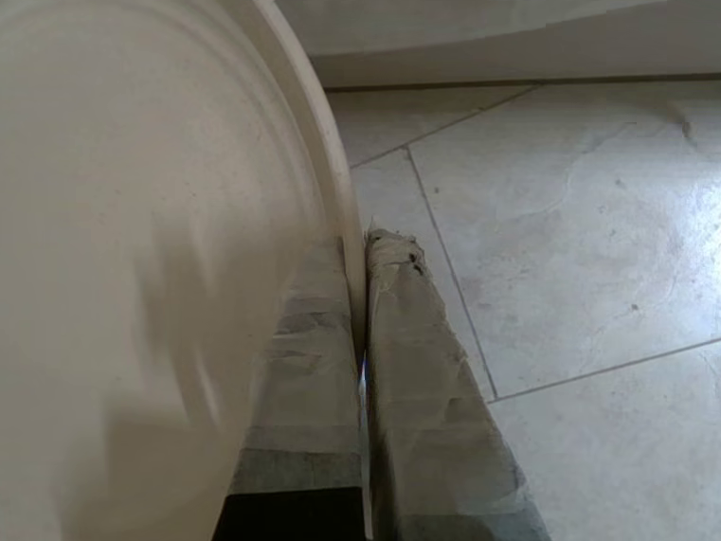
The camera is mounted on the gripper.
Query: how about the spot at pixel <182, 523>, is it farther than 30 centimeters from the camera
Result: no
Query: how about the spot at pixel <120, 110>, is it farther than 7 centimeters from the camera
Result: yes
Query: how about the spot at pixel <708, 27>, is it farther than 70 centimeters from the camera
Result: no
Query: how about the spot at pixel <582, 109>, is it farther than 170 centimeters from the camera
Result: no
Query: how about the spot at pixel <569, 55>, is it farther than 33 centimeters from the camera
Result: yes
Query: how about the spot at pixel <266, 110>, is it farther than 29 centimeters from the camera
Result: no
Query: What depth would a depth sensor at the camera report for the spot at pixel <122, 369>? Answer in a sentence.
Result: From the lens, the spot at pixel <122, 369> is about 17.7 centimeters away.
